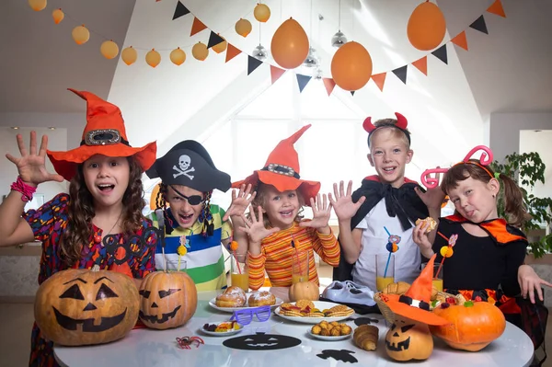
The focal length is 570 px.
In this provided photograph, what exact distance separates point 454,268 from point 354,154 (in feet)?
27.6

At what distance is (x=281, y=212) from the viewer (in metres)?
2.61

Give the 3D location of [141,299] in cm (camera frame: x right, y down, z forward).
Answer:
(-40, 34, 170)

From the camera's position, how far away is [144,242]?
2.01 meters

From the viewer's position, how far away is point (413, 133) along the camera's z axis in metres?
9.91

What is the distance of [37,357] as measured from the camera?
6.59 ft

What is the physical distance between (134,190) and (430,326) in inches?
44.6

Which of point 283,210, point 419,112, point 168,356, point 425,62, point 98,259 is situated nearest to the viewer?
point 168,356

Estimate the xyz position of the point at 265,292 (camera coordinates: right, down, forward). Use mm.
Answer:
(-36, 368, 1944)

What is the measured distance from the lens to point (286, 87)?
419 inches

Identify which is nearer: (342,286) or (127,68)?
(342,286)

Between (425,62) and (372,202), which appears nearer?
(372,202)

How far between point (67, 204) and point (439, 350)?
4.37ft

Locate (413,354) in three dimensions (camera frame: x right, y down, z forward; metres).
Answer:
(0.33, 0.41, 1.38)

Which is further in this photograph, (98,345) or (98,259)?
(98,259)

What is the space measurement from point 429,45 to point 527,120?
3073 millimetres

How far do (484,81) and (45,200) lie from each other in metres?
5.83

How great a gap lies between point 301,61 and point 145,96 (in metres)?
3.20

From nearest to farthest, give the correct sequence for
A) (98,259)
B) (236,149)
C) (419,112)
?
(98,259) → (419,112) → (236,149)

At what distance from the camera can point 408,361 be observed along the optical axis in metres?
1.41

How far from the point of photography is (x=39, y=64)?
5.63 meters

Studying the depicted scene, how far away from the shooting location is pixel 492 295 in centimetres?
210

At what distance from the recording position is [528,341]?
158 centimetres
